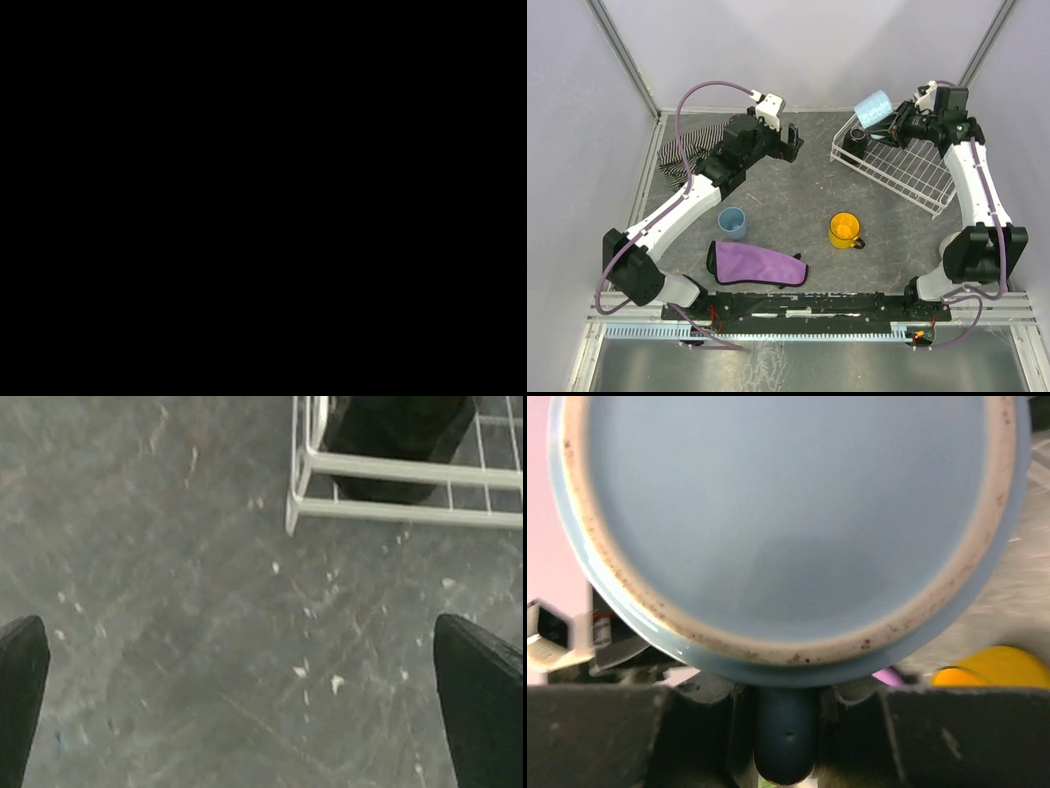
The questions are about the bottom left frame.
Q1. Looking at this photo, what's the depth of point (200, 633), in millimeters?
A1. 449 mm

Q2. From this vantage point, how far off is point (64, 472), in millimeters?
A2. 485 mm

Q3. distance camera point (255, 460)
I need it in millimeters.
A3. 504 mm

Q4. please estimate depth for point (242, 637)
I need it in millimeters.
A4. 451 mm

